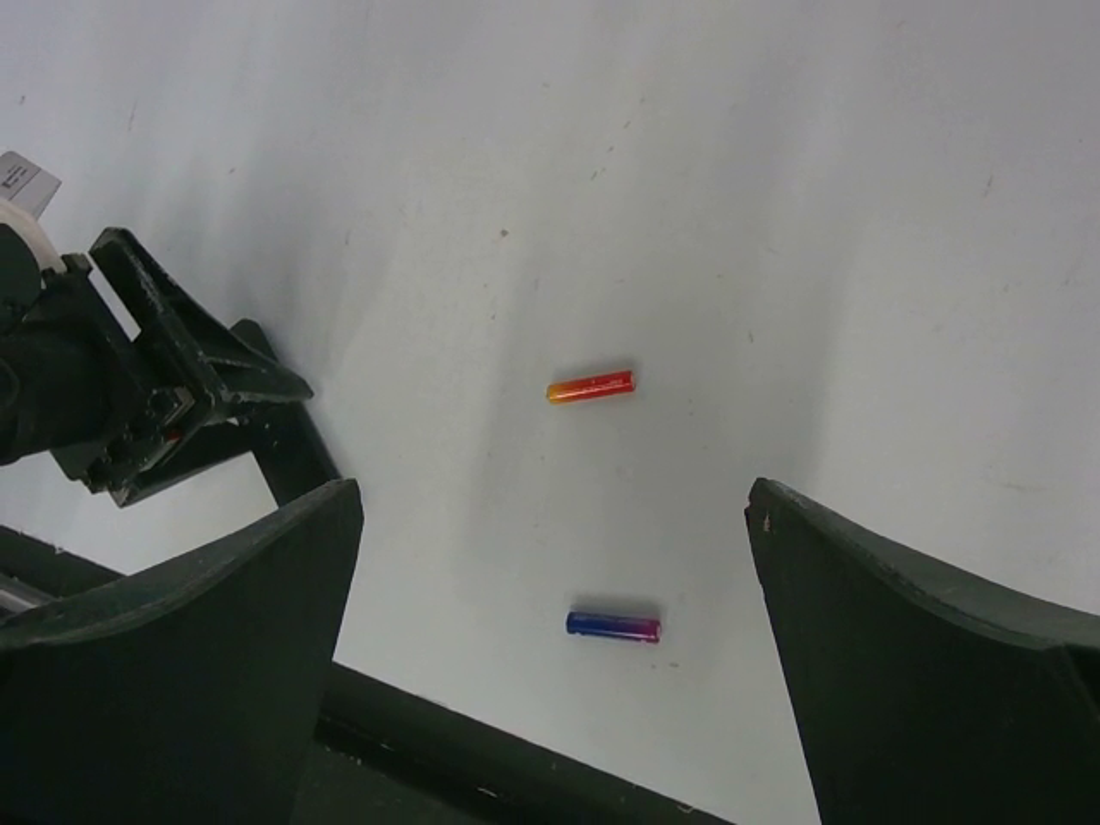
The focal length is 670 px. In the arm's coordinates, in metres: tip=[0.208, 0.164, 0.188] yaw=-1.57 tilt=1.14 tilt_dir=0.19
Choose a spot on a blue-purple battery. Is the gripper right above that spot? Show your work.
Blue-purple battery: pixel (605, 626)
Where the gripper would land: (700, 527)
Gap right in the image ≈ -0.044 m
Gap up in the image ≈ -0.044 m
Image right, in the arm's axes = (cos(yaw), sin(yaw)) = (cos(-1.57), sin(-1.57)) = (0.001, -1.000)
Image up, in the arm's axes = (-sin(yaw), cos(yaw)) = (1.000, 0.001)
Move = gap right * image right + gap up * image up = -0.044 * (0.001, -1.000) + (-0.044) * (1.000, 0.001) = (-0.044, 0.044) m
Goal = tip + move = (0.208, 0.164) + (-0.044, 0.044) = (0.164, 0.208) m
Length of the move = sqrt((-0.044)^2 + 0.044^2) = 0.062 m
Lined up (within 0.02 m)? 0.062 >= 0.02, so no
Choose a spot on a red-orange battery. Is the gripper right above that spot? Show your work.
Red-orange battery: pixel (616, 382)
Where the gripper would land: (700, 527)
Gap right in the image ≈ -0.035 m
Gap up in the image ≈ 0.069 m
Image right, in the arm's axes = (cos(yaw), sin(yaw)) = (cos(-1.57), sin(-1.57)) = (0.001, -1.000)
Image up, in the arm's axes = (-sin(yaw), cos(yaw)) = (1.000, 0.001)
Move = gap right * image right + gap up * image up = -0.035 * (0.001, -1.000) + 0.069 * (1.000, 0.001) = (0.069, 0.035) m
Goal = tip + move = (0.208, 0.164) + (0.069, 0.035) = (0.277, 0.199) m
Length of the move = sqrt(0.069^2 + 0.035^2) = 0.077 m
Lined up (within 0.02 m)? 0.077 >= 0.02, so no
